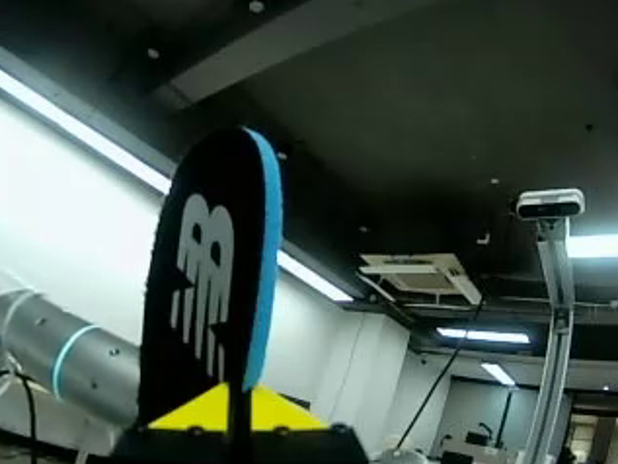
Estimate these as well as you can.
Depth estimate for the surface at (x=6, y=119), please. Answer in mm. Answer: 2464 millimetres
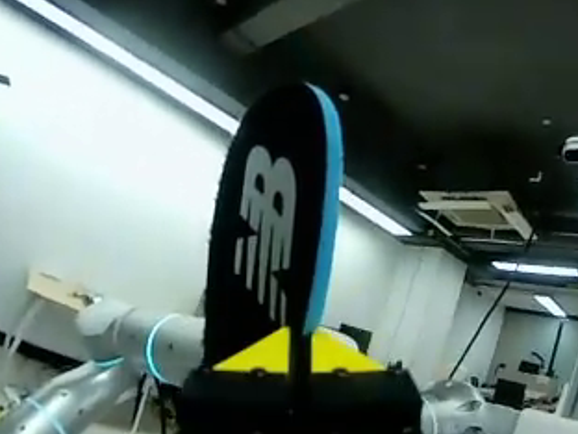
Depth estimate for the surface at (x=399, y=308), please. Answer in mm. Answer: 5009 millimetres
